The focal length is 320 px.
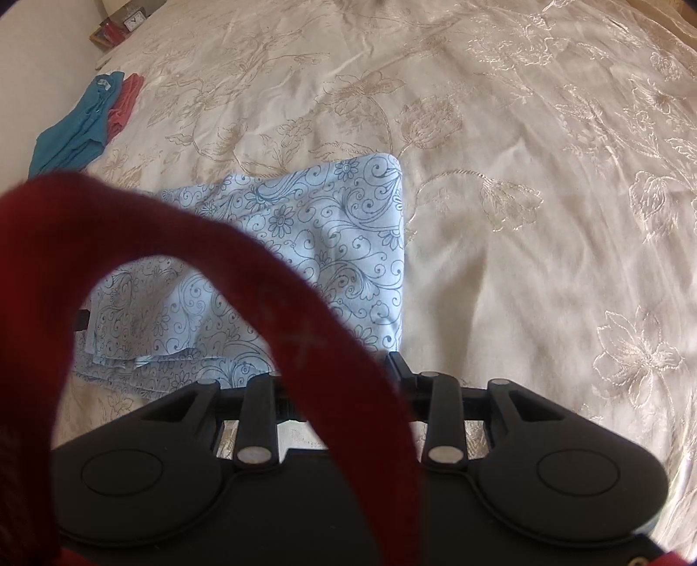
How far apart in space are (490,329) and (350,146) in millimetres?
169

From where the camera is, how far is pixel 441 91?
0.232m

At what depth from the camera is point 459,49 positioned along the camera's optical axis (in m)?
0.249

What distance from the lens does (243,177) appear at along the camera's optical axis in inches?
9.31

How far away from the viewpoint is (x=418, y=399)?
0.314 feet

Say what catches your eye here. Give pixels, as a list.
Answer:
- dark red strap (304,322)

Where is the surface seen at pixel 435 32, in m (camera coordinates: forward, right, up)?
(0.271, 0.093, 0.282)

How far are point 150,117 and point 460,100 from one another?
0.392m

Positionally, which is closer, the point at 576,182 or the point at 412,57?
the point at 576,182

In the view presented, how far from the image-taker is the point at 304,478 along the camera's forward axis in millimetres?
53

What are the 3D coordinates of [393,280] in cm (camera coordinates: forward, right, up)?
(17.5, 2.2, 0.3)

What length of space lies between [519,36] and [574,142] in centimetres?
17.7

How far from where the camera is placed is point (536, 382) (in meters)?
0.147

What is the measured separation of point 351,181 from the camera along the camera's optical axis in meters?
0.194

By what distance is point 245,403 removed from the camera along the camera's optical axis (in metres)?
0.079

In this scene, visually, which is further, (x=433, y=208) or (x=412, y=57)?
(x=412, y=57)

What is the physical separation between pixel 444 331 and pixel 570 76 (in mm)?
284

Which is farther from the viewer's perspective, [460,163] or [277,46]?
[277,46]
